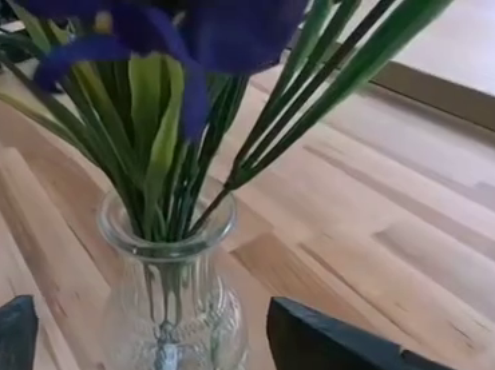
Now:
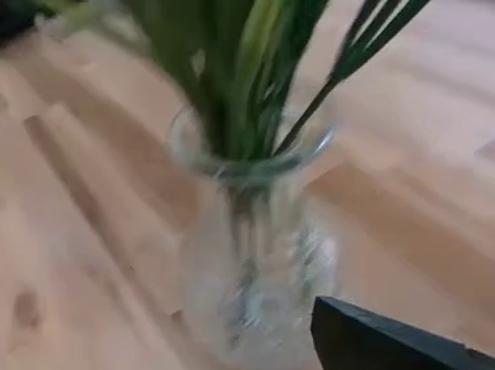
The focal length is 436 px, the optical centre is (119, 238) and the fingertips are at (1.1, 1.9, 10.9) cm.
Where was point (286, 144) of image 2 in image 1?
[196, 229]
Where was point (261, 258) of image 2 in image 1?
[170, 322]
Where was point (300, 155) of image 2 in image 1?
[207, 239]
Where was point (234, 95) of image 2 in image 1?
[147, 190]
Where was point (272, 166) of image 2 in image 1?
[183, 246]
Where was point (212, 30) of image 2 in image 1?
[131, 140]
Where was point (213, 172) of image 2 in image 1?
[131, 249]
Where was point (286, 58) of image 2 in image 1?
[196, 163]
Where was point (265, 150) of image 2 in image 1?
[178, 232]
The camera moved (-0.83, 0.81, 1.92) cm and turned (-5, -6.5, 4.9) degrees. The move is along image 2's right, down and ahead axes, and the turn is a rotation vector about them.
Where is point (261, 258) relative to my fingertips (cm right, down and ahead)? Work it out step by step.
In image 1: (170, 322)
Lens distortion: small
With the camera's turn undone = (170, 322) rotated by (5, 6.5, -4.9) degrees = (226, 278)
Disparity in x = 226 - 261 = -35 px
Pixels from centre = 226 - 119 = 107 px
Depth = (focal length * move right - pixels from centre * move ahead) / disparity = (436 * (-0.83) - 107 * 1.92) / (-35) = (-361.88 - 205.44) / (-35) = -567.32 / (-35) = 16.2 cm
Right of the camera = (x - centre x) * depth / focal length = (261 - 119) * 16.2 / 436 = 5.3 cm
Down from the camera = (y - centre y) * depth / focal length = (258 - 238) * 16.2 / 436 = 0.7 cm
From the fingertips = (right, down, depth) - fingertips = (5.3, 0.7, 16.2) - (1.1, 1.9, 10.9) = (4.2, -1.2, 5.3) cm
Would closing now pinch that exact spot? no
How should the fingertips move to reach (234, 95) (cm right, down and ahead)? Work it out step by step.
In image 1: (147, 190)
Lens distortion: small
With the camera's turn undone = (147, 190) rotated by (5, 6.5, -4.9) degrees = (192, 146)
Disparity in y = 146 - 95 = 51 px
Pixels from centre = 146 - 238 = -92 px
Depth = (focal length * move down - pixels from centre * move ahead) / disparity = (436 * 0.81 - (-92) * 1.92) / 51 = (353.16 - (-176.64)) / 51 = 529.8 / 51 = 10.4 cm
Right of the camera = (x - centre x) * depth / focal length = (234 - 119) * 10.4 / 436 = 2.7 cm
Down from the camera = (y - centre y) * depth / focal length = (95 - 238) * 10.4 / 436 = -3.4 cm
From the fingertips = (right, down, depth) - fingertips = (2.7, -3.4, 10.4) - (1.1, 1.9, 10.9) = (1.6, -5.3, -0.5) cm
Would closing now pinch that exact spot? no
